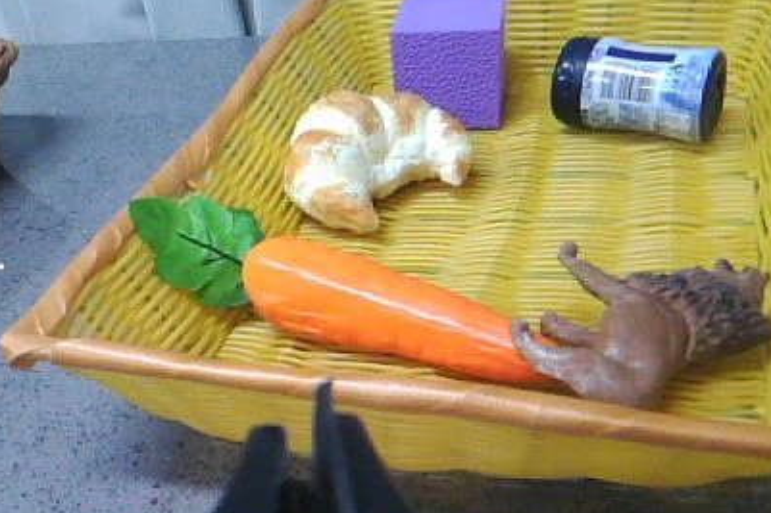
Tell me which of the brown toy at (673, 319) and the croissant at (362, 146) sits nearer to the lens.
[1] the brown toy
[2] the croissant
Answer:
[1]
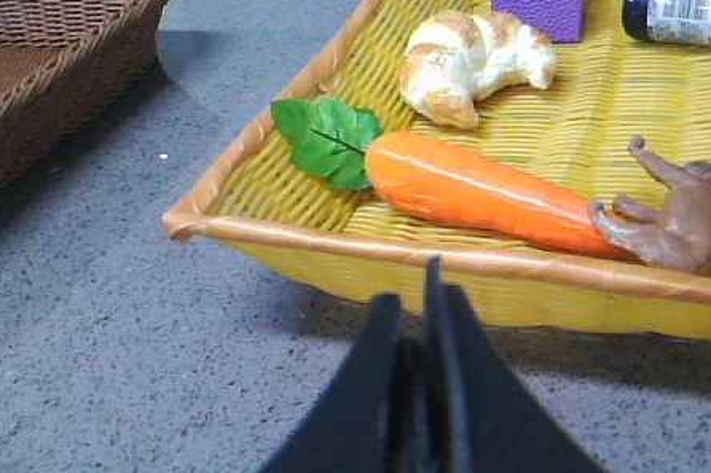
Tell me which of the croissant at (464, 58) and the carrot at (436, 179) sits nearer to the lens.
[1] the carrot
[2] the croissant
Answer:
[1]
